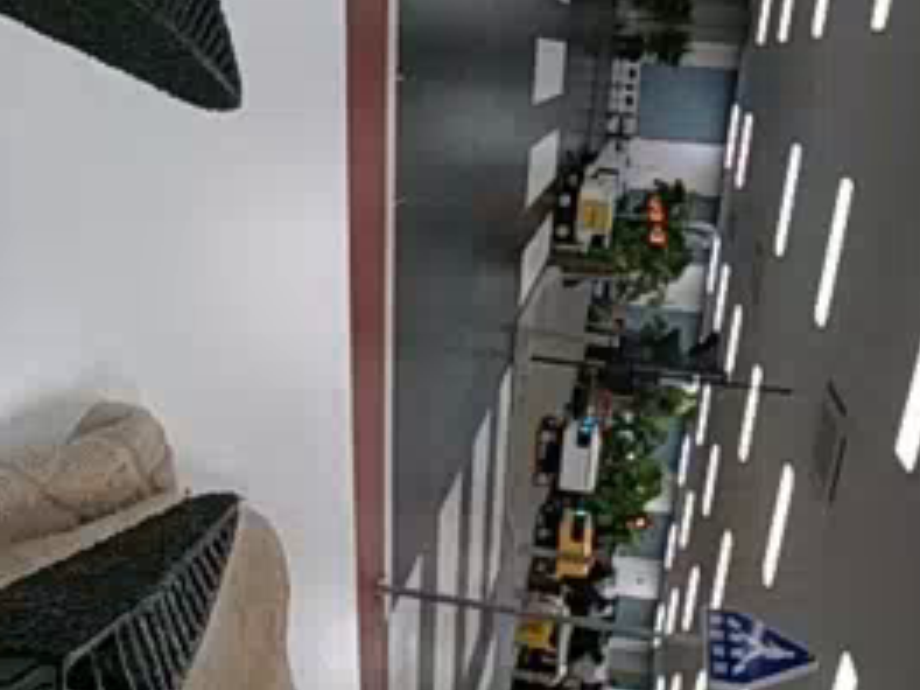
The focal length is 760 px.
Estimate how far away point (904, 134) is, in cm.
497.4
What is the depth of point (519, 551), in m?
8.435
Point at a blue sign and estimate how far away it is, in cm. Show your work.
Location: (757, 660)
Opposite edges: (708, 651), (806, 651)
Span in pixels = 806 - 708 = 98 px
Actual span: about 43.6 cm
Distance from the camera = focal length * actual span / span in pixels = 760 * 43.6 / 98 = 338.1 cm
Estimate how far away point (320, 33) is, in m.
0.525
